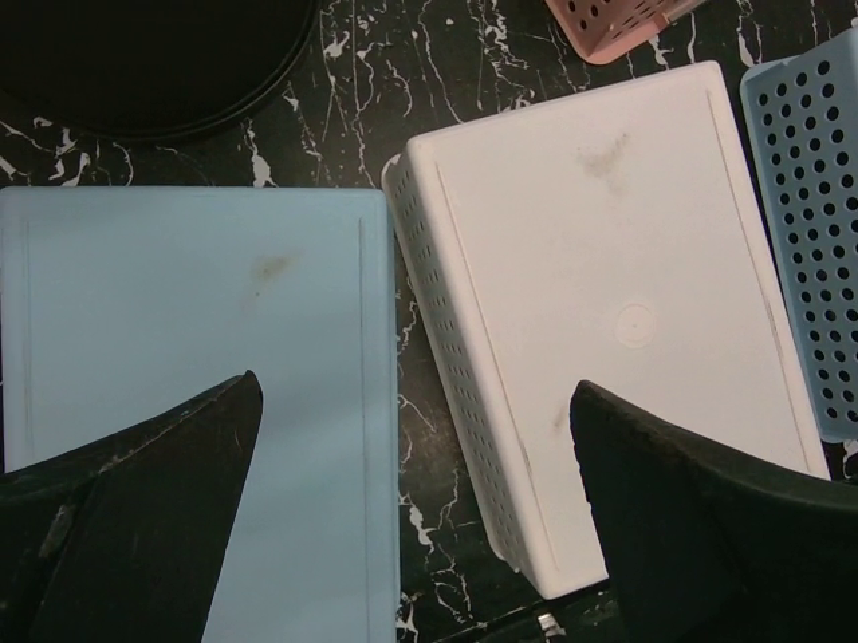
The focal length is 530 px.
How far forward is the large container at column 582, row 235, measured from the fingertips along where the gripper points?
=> 14.3 cm.
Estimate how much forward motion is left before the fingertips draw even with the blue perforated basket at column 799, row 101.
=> 26.3 cm.
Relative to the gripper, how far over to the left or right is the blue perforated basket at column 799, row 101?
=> 25.7 cm right.
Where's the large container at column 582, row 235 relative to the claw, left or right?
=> Right.
